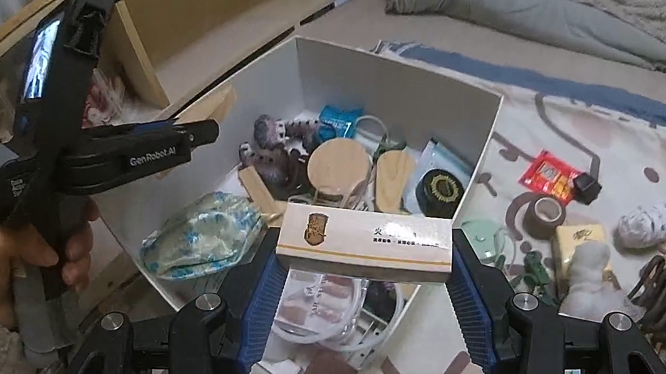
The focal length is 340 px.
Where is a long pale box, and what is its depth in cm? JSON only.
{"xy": [367, 247], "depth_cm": 10.0}
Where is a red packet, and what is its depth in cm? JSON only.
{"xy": [552, 178], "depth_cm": 35.1}
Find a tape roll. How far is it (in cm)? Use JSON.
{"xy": [546, 214], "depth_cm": 29.9}
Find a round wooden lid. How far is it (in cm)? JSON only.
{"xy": [339, 170], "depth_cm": 34.9}
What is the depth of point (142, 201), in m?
0.273
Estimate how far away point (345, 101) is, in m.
0.426
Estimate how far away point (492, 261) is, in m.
0.293
